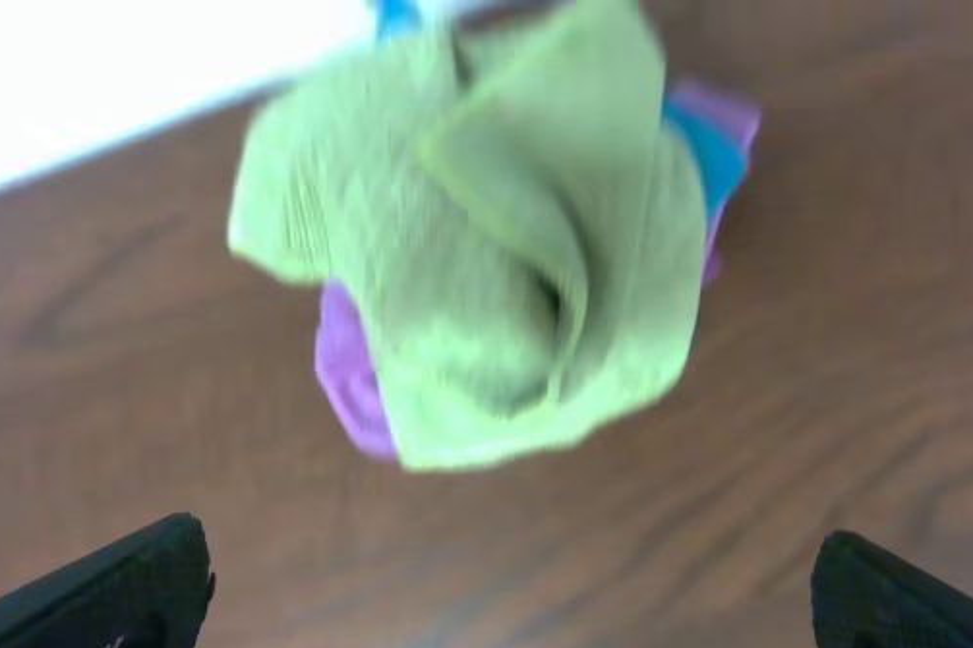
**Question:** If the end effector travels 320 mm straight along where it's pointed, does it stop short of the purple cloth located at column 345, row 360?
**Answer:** No.

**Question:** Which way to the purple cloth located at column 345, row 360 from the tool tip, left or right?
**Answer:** Left.

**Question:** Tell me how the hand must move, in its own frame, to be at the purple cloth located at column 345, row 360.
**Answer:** 76 mm to the left, then 55 mm down, then 187 mm forward.

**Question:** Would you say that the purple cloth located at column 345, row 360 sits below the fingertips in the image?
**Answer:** No.

